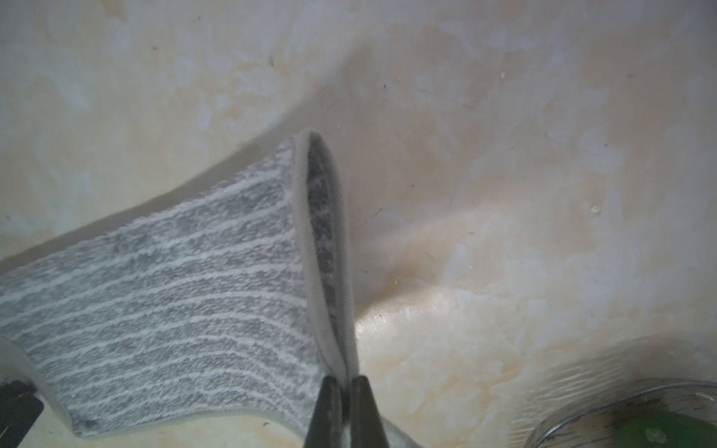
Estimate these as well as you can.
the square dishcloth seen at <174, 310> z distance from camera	149 millimetres
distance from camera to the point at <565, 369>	157 millimetres
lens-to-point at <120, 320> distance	153 millimetres
